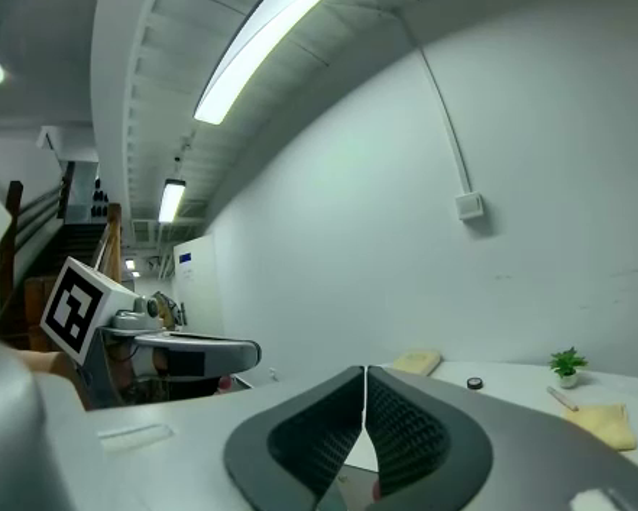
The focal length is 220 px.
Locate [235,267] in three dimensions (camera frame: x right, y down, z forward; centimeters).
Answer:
(-88.9, 11.6, 233.4)

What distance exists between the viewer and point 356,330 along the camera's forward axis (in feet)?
3.574

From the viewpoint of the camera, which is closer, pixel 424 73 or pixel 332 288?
pixel 424 73

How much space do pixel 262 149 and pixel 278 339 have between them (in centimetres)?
158.7

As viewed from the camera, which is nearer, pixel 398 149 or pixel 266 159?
pixel 398 149

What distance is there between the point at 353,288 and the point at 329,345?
16.70 inches

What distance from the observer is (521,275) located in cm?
52.3

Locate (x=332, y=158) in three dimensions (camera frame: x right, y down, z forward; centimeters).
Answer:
(5.9, -54.4, 118.9)

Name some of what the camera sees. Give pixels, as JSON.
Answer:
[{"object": "jar", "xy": [473, 384]}, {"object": "yellow pouch", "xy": [609, 424]}]

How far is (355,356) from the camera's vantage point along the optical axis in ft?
3.612

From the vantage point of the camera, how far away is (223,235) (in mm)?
2613

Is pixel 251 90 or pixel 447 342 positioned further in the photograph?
pixel 251 90

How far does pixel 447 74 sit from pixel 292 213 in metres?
1.164

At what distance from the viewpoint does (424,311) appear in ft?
2.630

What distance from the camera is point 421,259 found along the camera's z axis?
0.809 meters

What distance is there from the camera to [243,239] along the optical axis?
213.0cm

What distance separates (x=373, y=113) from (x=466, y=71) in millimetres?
471

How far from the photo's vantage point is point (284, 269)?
1579 mm
